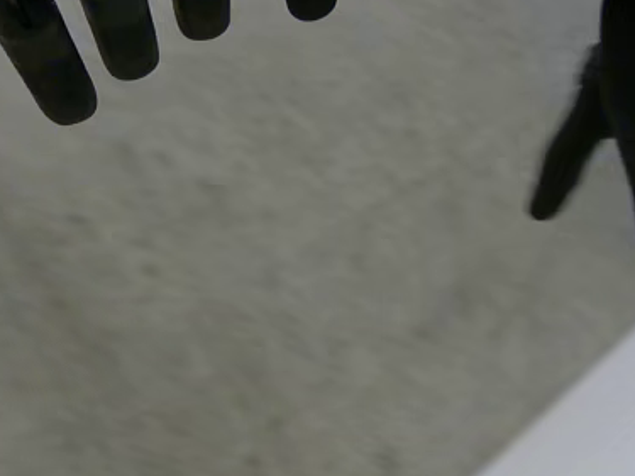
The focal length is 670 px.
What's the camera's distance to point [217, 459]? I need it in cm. 59.3
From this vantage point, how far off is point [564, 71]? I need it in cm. 91.9
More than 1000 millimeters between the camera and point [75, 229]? no
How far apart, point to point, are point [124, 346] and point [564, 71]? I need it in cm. 68.9
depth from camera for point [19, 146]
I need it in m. 0.614
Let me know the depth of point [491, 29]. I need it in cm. 88.9
